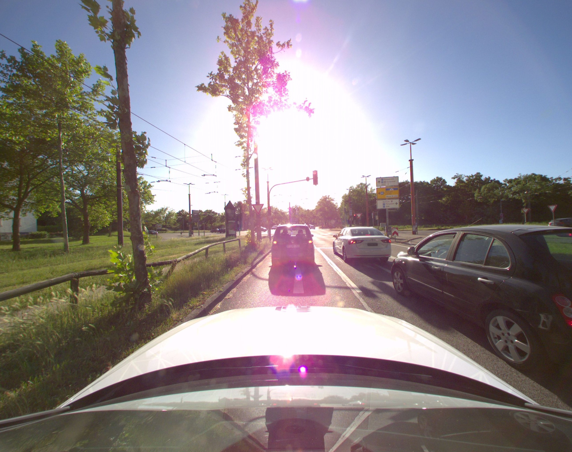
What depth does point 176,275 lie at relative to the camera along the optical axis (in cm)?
528

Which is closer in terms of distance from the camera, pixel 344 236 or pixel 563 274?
pixel 563 274

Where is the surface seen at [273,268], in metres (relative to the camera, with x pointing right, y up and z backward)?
(-0.60, -1.62, -8.04)

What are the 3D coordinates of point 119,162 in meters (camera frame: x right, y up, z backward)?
(-2.98, 1.08, -3.74)

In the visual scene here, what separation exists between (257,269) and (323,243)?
1178 centimetres

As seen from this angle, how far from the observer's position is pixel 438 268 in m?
3.45

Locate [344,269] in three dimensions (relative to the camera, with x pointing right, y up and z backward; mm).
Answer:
(1849, -1513, -7287)

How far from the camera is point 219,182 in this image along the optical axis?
22.0 meters

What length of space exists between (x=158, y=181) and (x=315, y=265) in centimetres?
1494

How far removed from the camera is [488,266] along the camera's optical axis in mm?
2690

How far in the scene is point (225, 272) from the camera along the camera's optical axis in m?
6.14

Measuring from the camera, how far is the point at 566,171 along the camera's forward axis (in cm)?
3114

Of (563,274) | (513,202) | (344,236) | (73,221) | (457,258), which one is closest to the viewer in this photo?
(563,274)

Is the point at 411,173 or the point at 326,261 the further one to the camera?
the point at 411,173

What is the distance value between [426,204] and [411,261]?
65943 millimetres

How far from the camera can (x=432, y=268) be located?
3.56 metres

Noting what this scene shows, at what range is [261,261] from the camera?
9.25 metres

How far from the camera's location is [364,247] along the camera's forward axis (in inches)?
324

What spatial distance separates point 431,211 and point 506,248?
73.2 meters

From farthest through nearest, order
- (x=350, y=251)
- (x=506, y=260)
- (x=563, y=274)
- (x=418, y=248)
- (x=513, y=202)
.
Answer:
(x=513, y=202) → (x=350, y=251) → (x=418, y=248) → (x=506, y=260) → (x=563, y=274)

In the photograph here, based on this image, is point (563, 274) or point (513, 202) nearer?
point (563, 274)

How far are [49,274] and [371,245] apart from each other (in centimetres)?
1113

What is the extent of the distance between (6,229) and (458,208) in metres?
99.2
